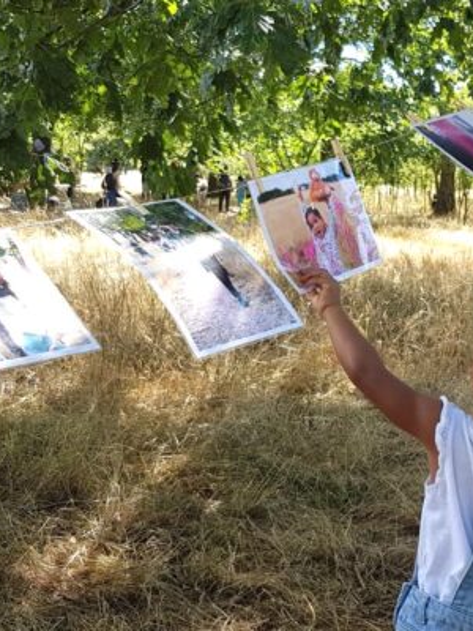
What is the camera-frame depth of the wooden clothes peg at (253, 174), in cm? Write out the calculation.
Edges: (247, 151), (258, 193)
True span across the view ≈ 14.3 cm
Span in the image = √((258 − 247)² + (193 − 151)²) = 43 px
Focal length ≈ 820 px
Distance from the camera = focal length × true span ÷ span in the image = 820 × 14.3 ÷ 43 = 272.7 cm
